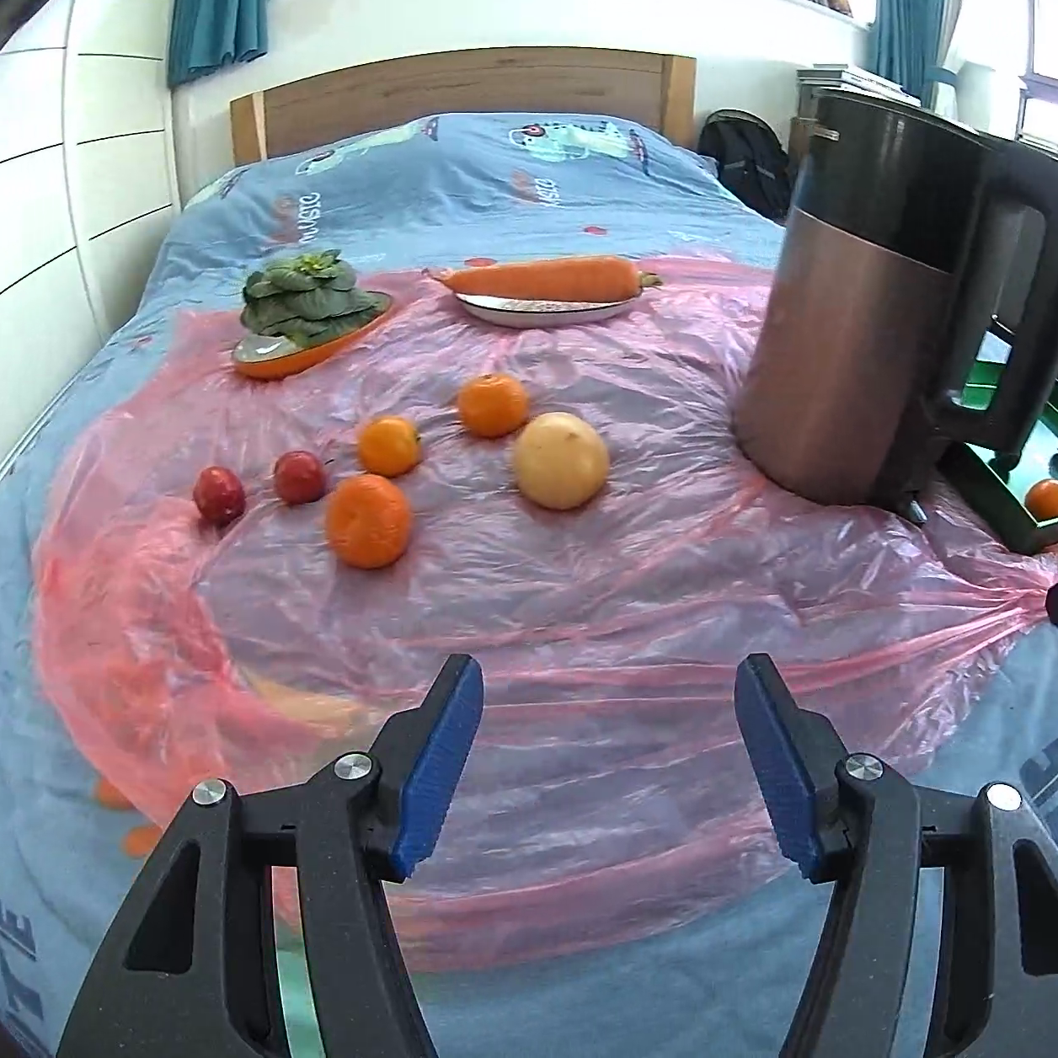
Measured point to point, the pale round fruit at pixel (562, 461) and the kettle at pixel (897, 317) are 19 centimetres apart.
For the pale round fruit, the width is 5 centimetres.
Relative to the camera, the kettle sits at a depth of 21 centimetres.
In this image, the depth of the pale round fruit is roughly 26 centimetres.
